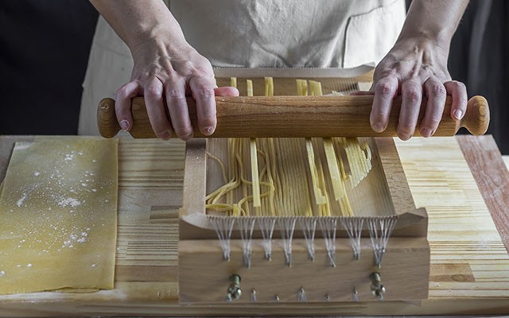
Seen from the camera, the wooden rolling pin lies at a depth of 115.7 cm.
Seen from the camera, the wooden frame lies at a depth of 103.6 cm.
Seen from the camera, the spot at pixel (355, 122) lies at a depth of 115.9 cm.
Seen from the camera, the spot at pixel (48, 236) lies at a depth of 115.5 cm.
